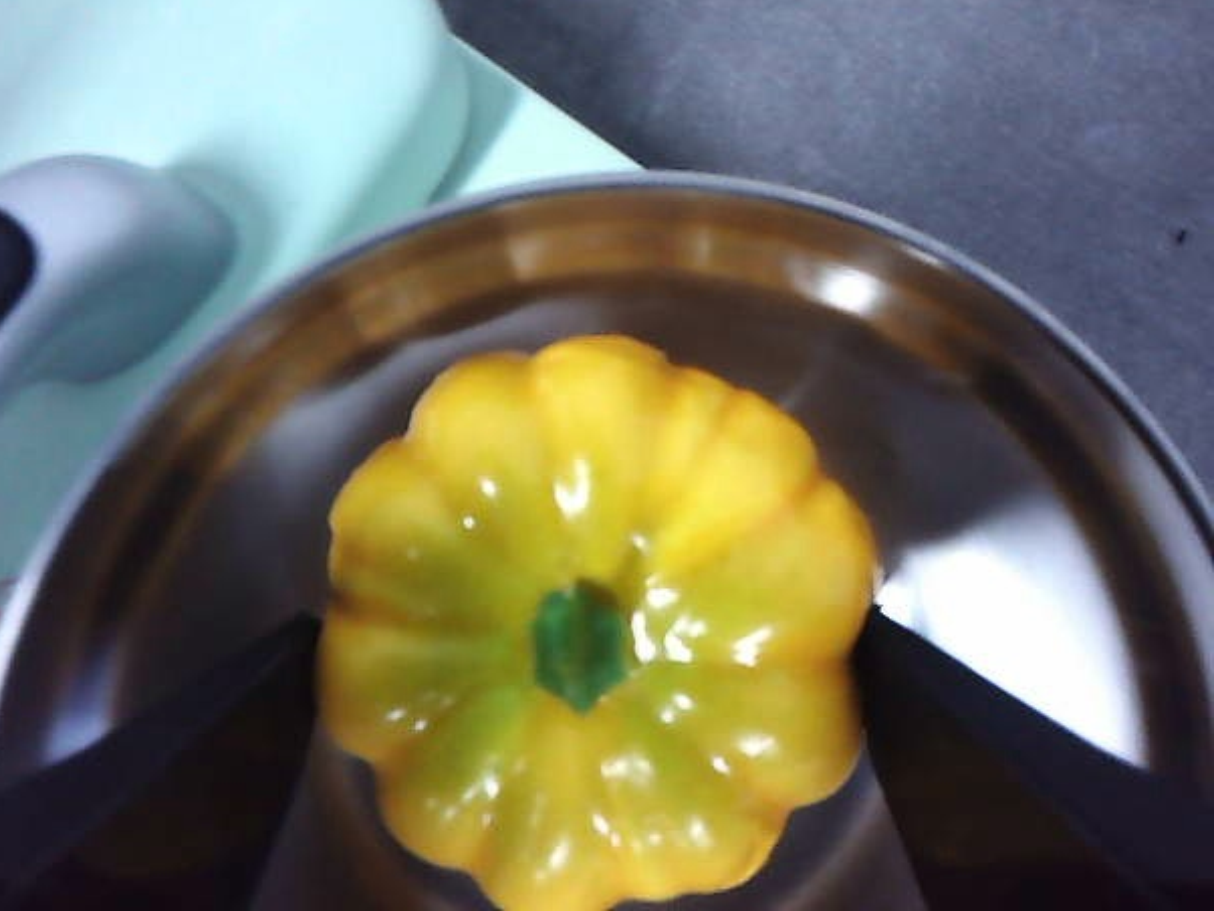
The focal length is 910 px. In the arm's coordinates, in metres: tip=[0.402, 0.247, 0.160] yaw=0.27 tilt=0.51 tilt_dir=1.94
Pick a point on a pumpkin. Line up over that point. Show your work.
Pumpkin: at (593, 619)
Spot straight below the gripper: (592, 642)
Gap right in the picture ≈ 0.001 m
Gap up in the picture ≈ 0.005 m
Picture right, in the arm's axes = (cos(yaw), sin(yaw)) = (cos(0.27), sin(0.27)) = (0.964, 0.267)
Picture up, in the arm's axes = (-sin(yaw), cos(yaw)) = (-0.267, 0.964)
Move = gap right * picture right + gap up * picture up = 0.001 * (0.964, 0.267) + 0.005 * (-0.267, 0.964) = (0.000, 0.005) m
New position = tip + move = (0.402, 0.247) + (0.000, 0.005) = (0.402, 0.252) m
Length of the move = sqrt(0.000^2 + 0.005^2) = 0.005 m
Lined up to begin with (within 0.02 m)? 0.005 < 0.02, so yes
